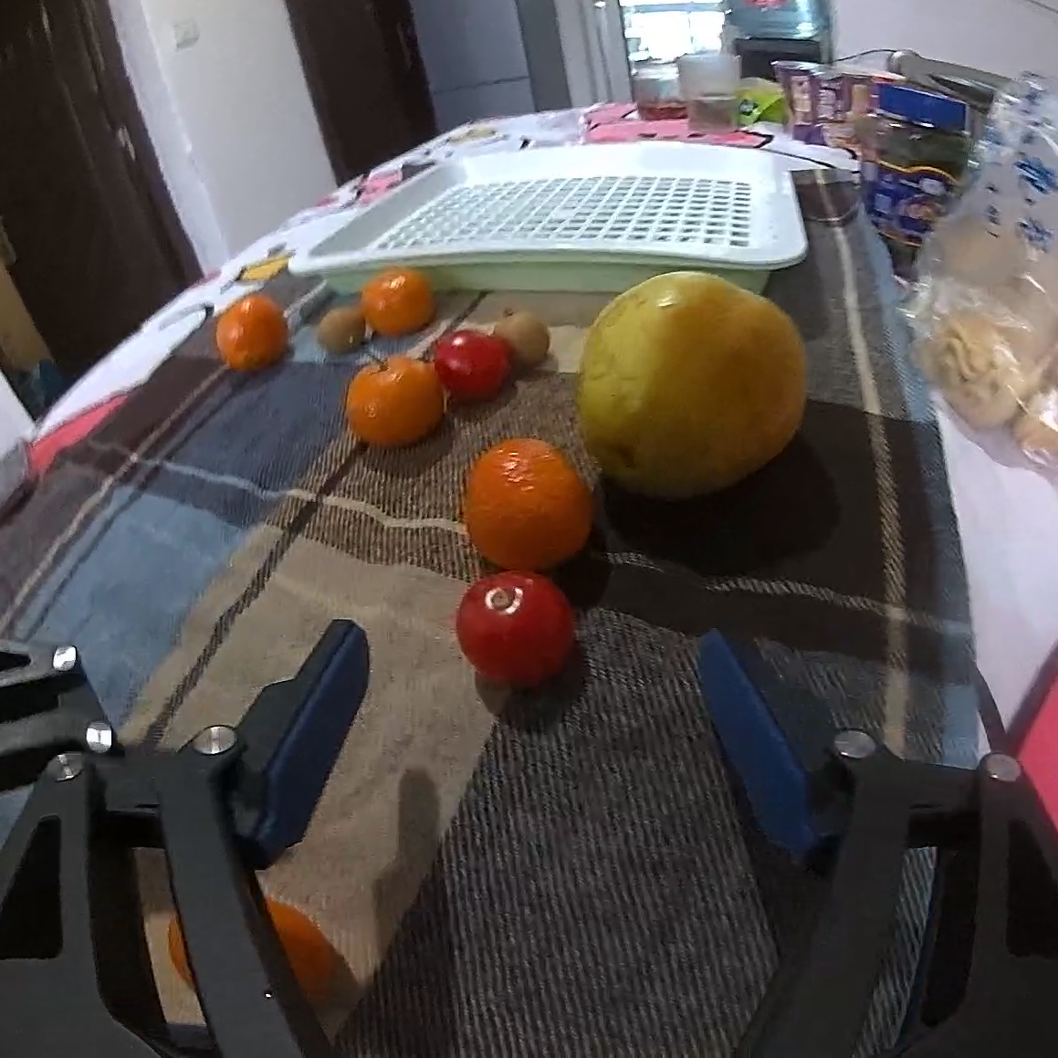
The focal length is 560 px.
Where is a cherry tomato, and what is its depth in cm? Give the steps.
Pixel: (516, 619)
Opposite edges: (455, 629), (573, 629)
Size in the image = 573 - 455 = 118 px
Real size ≈ 2.8 cm
Depth = focal length × real size / size in the image = 560 × 2.8 / 118 = 13.3 cm
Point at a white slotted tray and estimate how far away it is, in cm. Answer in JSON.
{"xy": [561, 219], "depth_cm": 35.9}
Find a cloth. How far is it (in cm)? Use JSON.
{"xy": [546, 870], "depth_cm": 10.4}
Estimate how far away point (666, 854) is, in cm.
10.2
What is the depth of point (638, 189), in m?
0.389
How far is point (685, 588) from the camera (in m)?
0.154
